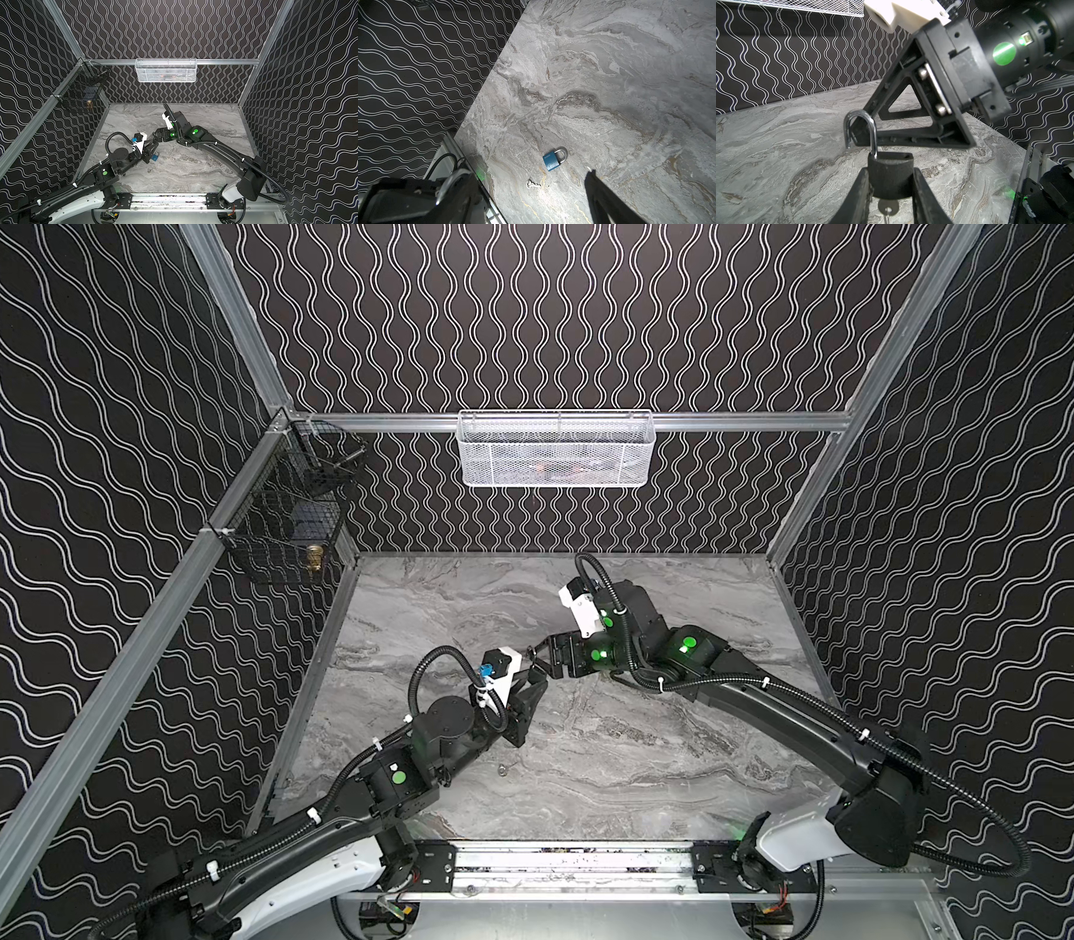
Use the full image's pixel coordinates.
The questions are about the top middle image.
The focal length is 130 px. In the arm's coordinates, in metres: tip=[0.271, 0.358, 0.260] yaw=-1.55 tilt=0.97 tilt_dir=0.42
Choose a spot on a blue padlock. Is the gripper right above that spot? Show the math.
Blue padlock: pixel (553, 159)
Where the gripper would land: (581, 169)
Gap right in the picture ≈ -0.061 m
Gap up in the picture ≈ 0.020 m
Picture right, in the arm's axes = (cos(yaw), sin(yaw)) = (cos(-1.55), sin(-1.55)) = (0.021, -1.000)
Picture up, in the arm's axes = (-sin(yaw), cos(yaw)) = (1.000, 0.021)
Move = gap right · picture right + gap up · picture up = -0.061 · (0.021, -1.000) + 0.020 · (1.000, 0.021) = (0.019, 0.061) m
New position = tip + move = (0.271, 0.358) + (0.019, 0.061) = (0.290, 0.419) m
Distance to move = √(0.019² + 0.061²) = 0.064 m
Lined up (within 0.02 m)? 0.064 ≥ 0.02, so no
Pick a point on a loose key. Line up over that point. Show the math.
Loose key: pixel (532, 185)
Where the gripper would land: (581, 169)
Gap right in the picture ≈ -0.130 m
Gap up in the picture ≈ -0.038 m
Picture right, in the arm's axes = (cos(yaw), sin(yaw)) = (cos(-1.55), sin(-1.55)) = (0.021, -1.000)
Picture up, in the arm's axes = (-sin(yaw), cos(yaw)) = (1.000, 0.021)
Move = gap right · picture right + gap up · picture up = -0.130 · (0.021, -1.000) + (-0.038) · (1.000, 0.021) = (-0.041, 0.129) m
New position = tip + move = (0.271, 0.358) + (-0.041, 0.129) = (0.230, 0.487) m
Distance to move = √((-0.041)² + 0.129²) = 0.135 m
Already lined up (within 0.02 m)? 0.135 ≥ 0.02, so no
